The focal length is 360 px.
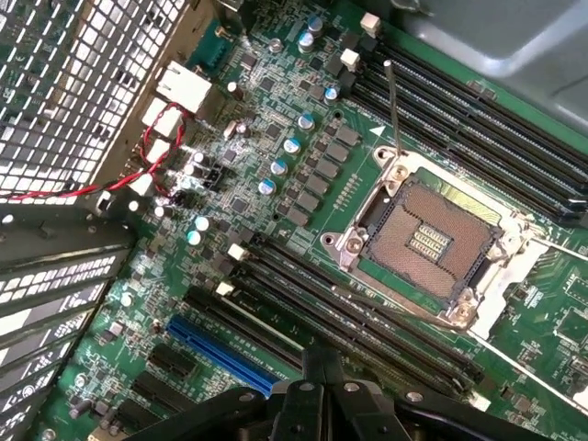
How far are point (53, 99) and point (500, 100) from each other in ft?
0.691

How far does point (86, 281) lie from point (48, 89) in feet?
0.330

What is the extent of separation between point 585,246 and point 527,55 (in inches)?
4.19

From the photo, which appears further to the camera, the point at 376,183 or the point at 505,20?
the point at 376,183

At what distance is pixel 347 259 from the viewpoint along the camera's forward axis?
7.96 inches

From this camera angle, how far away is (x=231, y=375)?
212mm

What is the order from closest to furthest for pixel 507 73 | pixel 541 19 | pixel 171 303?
1. pixel 541 19
2. pixel 507 73
3. pixel 171 303

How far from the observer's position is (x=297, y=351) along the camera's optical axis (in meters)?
0.203

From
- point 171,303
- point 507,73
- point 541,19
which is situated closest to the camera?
point 541,19

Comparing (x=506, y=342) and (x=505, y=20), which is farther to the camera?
(x=506, y=342)

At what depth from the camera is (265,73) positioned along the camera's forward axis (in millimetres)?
204

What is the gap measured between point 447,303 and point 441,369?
0.123 feet

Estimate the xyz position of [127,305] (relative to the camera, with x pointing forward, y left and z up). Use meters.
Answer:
(0.213, 0.099, -0.048)

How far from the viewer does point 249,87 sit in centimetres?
20.5

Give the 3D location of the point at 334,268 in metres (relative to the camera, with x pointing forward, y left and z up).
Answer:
(0.205, -0.024, -0.025)

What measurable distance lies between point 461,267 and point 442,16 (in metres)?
0.130

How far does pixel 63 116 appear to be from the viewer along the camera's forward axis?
139 millimetres

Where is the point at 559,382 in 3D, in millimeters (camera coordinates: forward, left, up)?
(197, -147, -87)

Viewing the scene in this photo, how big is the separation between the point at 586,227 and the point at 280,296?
0.159 meters

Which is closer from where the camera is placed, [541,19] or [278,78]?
[541,19]

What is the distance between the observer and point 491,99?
0.190 metres

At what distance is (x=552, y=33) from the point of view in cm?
14.7

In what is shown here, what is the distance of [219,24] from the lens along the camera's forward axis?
7.76 inches
